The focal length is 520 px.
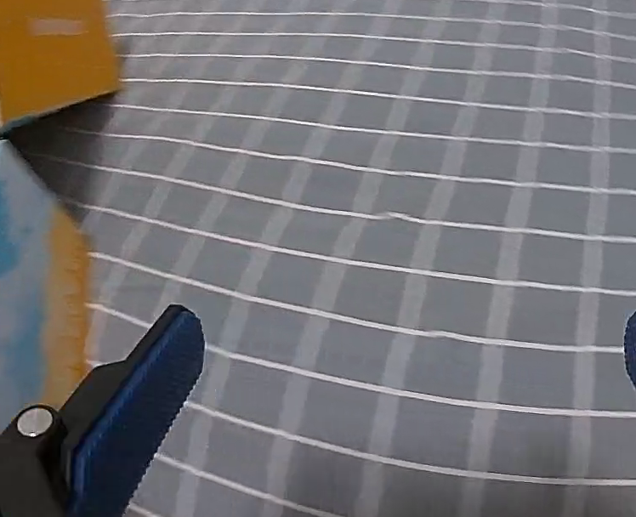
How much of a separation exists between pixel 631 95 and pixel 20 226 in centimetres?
43.8

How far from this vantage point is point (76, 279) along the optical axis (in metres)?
0.337

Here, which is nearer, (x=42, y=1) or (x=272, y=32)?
(x=42, y=1)

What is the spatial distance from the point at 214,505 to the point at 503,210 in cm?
24.6

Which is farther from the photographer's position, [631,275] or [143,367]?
[631,275]

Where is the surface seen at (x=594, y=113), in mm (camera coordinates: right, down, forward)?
(202, -103, 335)

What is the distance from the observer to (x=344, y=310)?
30.1 cm

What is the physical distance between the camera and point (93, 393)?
86mm

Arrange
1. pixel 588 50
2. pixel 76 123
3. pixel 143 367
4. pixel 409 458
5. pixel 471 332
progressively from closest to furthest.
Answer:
pixel 143 367, pixel 409 458, pixel 471 332, pixel 588 50, pixel 76 123

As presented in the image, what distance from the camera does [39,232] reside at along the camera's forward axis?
0.302 meters

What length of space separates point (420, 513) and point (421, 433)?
0.043 meters

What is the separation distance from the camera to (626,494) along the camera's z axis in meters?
0.210

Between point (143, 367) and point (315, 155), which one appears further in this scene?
point (315, 155)

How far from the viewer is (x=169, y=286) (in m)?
0.337

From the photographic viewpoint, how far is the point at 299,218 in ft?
1.126

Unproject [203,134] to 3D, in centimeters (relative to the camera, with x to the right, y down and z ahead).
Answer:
(-9.4, -9.5, 40.5)

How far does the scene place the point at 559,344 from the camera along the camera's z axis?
25.9 centimetres

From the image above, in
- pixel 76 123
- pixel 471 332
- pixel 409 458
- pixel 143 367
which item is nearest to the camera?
pixel 143 367

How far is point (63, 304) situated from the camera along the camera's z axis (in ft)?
1.028

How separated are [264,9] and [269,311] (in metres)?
0.338

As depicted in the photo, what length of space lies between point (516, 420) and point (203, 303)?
0.195 metres

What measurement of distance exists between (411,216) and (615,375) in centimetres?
15.7

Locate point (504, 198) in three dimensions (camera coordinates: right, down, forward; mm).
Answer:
(118, -37, 316)
